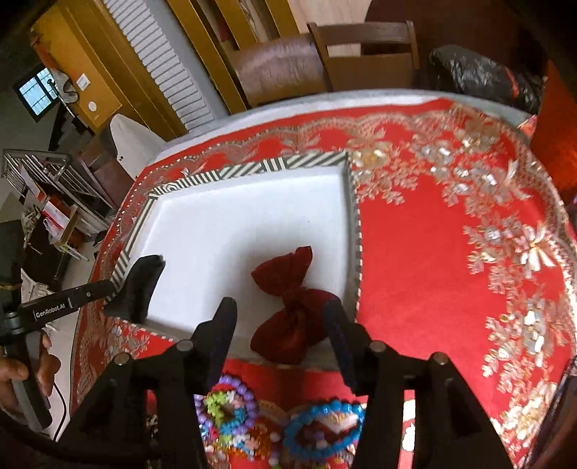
Is pixel x=145, y=129 nearer the camera than pixel x=192, y=183, or is it the reverse?
Answer:
pixel x=192, y=183
Is pixel x=172, y=266 nearer the camera than pixel x=128, y=91, or is it the reverse?
Answer:
pixel x=172, y=266
Is pixel x=170, y=299 nearer the camera than pixel x=345, y=260, or is it the reverse?
Answer:
pixel x=345, y=260
dist pixel x=192, y=183 to pixel x=172, y=266 (cm)? Roughly is fine. Digits only.
Answer:
14
Give me the depth of pixel x=386, y=114. Answer in cm. Roughly is fine. Digits only.
Answer:
31
